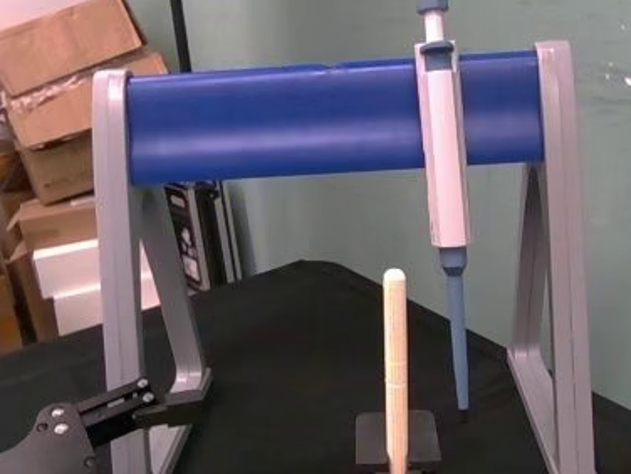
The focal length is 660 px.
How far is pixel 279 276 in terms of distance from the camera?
31.15 inches

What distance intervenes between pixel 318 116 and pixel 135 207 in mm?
129

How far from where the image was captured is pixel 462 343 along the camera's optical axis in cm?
39.7

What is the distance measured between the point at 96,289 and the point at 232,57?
25.53 inches

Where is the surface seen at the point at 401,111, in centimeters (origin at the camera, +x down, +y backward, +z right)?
(-7.6, -39.7, 5.3)

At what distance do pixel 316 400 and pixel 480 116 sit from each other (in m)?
0.274

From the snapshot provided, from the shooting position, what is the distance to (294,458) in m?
0.481

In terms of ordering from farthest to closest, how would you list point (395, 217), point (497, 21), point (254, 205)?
point (254, 205), point (395, 217), point (497, 21)

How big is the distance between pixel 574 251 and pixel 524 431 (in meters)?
0.158

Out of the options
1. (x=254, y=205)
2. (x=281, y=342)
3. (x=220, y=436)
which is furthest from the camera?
(x=254, y=205)

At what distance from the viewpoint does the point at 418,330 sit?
0.637 metres

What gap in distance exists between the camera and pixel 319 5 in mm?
1163

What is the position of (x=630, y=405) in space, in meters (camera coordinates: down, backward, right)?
(0.215, -0.830, 0.401)

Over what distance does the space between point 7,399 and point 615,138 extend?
2.210 ft

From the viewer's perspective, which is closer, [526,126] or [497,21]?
[526,126]

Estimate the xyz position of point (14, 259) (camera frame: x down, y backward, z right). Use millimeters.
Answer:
(51, -1615, -713)

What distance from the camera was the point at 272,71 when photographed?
0.411m

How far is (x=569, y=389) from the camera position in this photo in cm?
40.2

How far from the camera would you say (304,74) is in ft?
1.326

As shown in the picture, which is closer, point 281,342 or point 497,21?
point 281,342

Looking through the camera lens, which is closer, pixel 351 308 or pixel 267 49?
pixel 351 308

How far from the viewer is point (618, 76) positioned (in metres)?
0.708

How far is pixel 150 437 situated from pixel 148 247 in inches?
5.28
